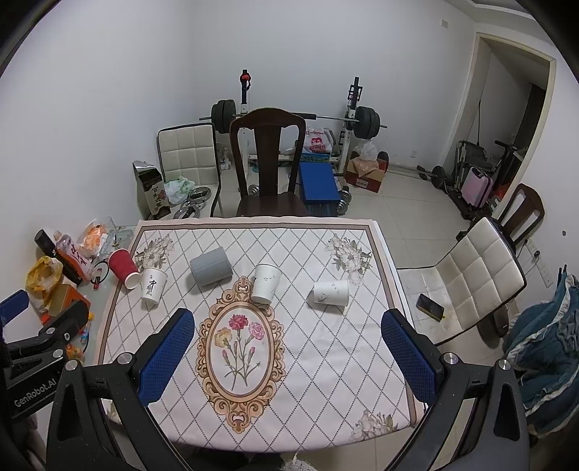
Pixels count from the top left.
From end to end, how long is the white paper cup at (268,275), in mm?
approximately 98 millimetres
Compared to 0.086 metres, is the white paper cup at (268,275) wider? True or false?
false
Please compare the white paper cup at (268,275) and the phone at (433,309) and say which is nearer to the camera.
the white paper cup
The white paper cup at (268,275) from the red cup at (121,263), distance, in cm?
approximately 44.5 centimetres
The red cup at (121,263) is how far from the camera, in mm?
approximately 527 millimetres
